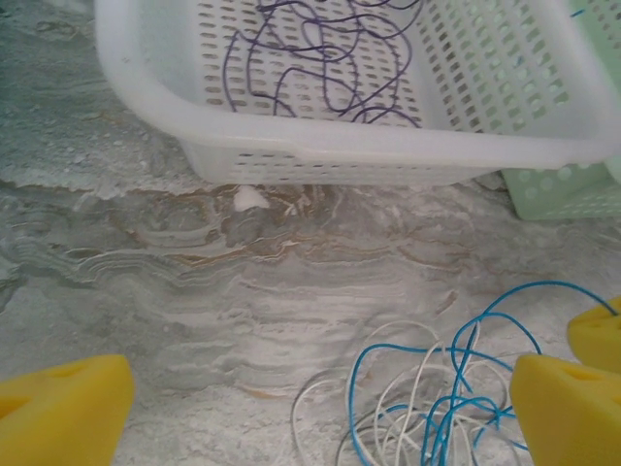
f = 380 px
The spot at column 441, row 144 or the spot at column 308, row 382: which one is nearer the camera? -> spot at column 441, row 144
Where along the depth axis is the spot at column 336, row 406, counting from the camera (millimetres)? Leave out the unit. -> 208
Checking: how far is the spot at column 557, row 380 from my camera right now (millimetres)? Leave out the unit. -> 77
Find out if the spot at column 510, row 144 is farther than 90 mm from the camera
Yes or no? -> yes
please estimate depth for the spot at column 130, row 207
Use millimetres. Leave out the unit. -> 210
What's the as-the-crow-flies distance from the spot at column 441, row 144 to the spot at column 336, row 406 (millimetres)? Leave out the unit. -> 147
